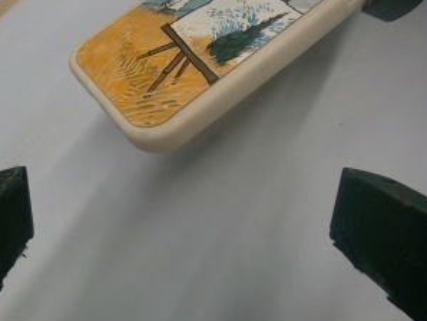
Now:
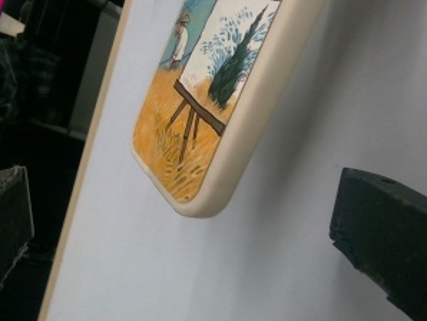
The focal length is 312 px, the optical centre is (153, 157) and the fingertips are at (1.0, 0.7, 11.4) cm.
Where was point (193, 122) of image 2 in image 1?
[180, 63]
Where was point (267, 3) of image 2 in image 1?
[290, 10]
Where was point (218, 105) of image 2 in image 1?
[216, 60]
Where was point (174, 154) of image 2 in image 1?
[143, 81]
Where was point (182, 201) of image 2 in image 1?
[140, 125]
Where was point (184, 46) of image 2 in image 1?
[184, 2]
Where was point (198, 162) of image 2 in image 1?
[175, 97]
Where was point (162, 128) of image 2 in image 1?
[132, 56]
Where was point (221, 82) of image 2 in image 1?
[225, 44]
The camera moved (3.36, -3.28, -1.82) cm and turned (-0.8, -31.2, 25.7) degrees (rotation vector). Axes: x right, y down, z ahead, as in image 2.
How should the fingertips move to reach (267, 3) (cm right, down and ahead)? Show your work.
In image 1: (290, 10)
Lens distortion: small
Corrected for the turn = (290, 10) rotated by (0.8, 31.2, -25.7) degrees = (442, -177)
Parallax in y = -177 - 3 = -180 px
Pixels from centre = -177 - 157 = -334 px
Depth = (focal length * move down - pixels from centre * move ahead) / parallax = (312 * (-3.28) - (-334) * (-1.82)) / (-180) = (-1023.36 - 607.88) / (-180) = -1631.24 / (-180) = 9.1 cm
Right of the camera = (x - centre x) * depth / focal length = (267 - 153) * 9.1 / 312 = 3.3 cm
Down from the camera = (y - centre y) * depth / focal length = (3 - 157) * 9.1 / 312 = -4.5 cm
From the fingertips = (right, down, depth) - fingertips = (3.3, -4.5, 9.1) - (1.0, 0.7, 11.4) = (2.3, -5.2, -2.3) cm
Between the fingers? no
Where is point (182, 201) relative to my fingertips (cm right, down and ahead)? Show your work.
In image 1: (140, 125)
Lens distortion: small
Corrected for the turn = (140, 125) rotated by (0.8, 31.2, -25.7) degrees = (301, 85)
Parallax in x = 301 - 182 = 119 px
Pixels from centre = 301 - 153 = 148 px
Depth = (focal length * move right - pixels from centre * move ahead) / parallax = (312 * 3.36 - 148 * (-1.82)) / 119 = (1048.32 - (-269.36)) / 119 = 1317.68 / 119 = 11.1 cm
Right of the camera = (x - centre x) * depth / focal length = (182 - 153) * 11.1 / 312 = 1.0 cm
Down from the camera = (y - centre y) * depth / focal length = (201 - 157) * 11.1 / 312 = 1.6 cm
From the fingertips = (right, down, depth) - fingertips = (1.0, 1.6, 11.1) - (1.0, 0.7, 11.4) = (0.0, 0.9, -0.3) cm
Between the fingers? yes
